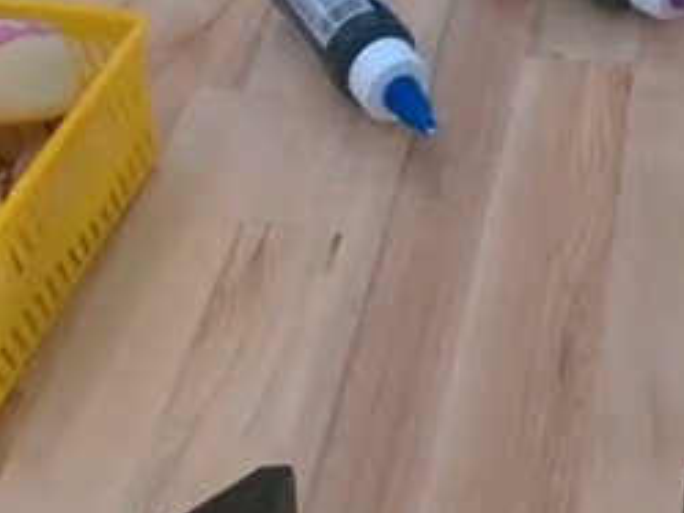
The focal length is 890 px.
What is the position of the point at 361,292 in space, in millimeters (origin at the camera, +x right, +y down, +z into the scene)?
(7, 12, 303)

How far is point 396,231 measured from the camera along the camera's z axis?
1.038ft

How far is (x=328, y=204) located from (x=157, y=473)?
0.116m

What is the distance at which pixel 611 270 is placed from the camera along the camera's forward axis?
289 millimetres

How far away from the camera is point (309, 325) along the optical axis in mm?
297

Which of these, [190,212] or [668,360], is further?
[190,212]

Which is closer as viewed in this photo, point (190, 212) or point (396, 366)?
point (396, 366)

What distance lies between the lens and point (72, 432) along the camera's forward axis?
28.8 centimetres

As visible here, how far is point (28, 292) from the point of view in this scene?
0.964ft

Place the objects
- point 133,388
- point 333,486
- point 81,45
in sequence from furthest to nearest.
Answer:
point 81,45 → point 133,388 → point 333,486

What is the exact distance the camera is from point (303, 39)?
0.365 metres

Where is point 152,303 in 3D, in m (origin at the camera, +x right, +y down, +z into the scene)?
(-0.065, 0.017, 0.316)

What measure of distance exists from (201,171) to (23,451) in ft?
0.411

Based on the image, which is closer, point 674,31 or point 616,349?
point 616,349

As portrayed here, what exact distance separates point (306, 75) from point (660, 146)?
14.8 centimetres

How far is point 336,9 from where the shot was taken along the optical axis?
0.349 metres

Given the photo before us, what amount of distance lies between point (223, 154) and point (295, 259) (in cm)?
6.5

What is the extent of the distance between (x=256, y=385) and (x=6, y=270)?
83 millimetres

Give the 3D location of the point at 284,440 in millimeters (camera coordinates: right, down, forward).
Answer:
(-17, 56, 271)

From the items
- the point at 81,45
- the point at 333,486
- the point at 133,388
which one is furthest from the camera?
the point at 81,45

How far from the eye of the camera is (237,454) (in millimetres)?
271

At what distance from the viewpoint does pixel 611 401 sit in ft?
0.846

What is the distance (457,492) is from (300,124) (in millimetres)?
171
